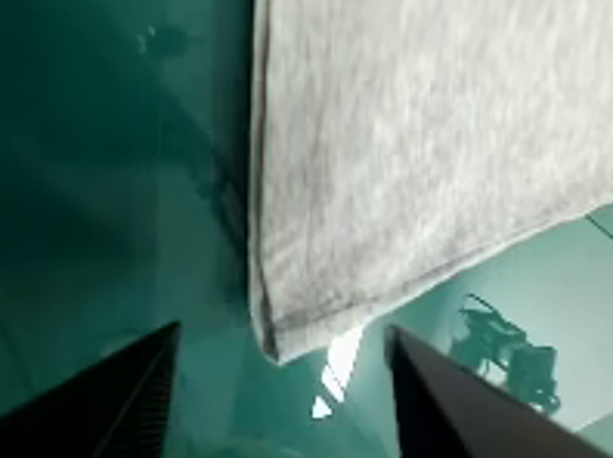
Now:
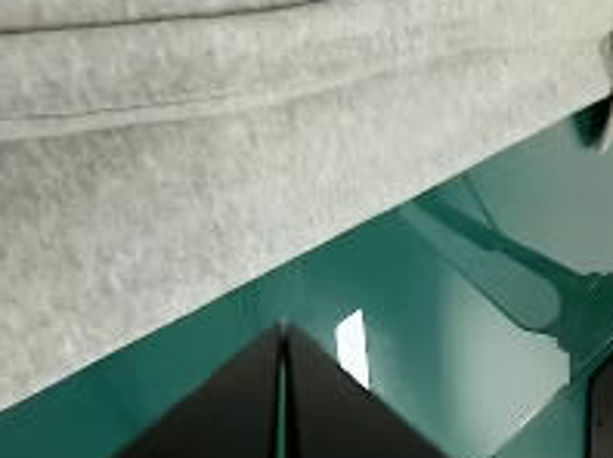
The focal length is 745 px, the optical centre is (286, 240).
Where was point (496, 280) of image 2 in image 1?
out of view
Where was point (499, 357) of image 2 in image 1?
out of view
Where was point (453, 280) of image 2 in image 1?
out of view
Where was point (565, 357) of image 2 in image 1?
out of view
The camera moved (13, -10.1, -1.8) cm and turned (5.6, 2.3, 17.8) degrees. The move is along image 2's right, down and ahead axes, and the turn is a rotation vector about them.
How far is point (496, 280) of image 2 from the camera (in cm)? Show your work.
Same point in image 1: out of view, so can't triangulate
Depth by eye ≈ 44.8 cm
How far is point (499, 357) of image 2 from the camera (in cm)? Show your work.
Same point in image 1: out of view, so can't triangulate
Depth by eye ≈ 47.2 cm
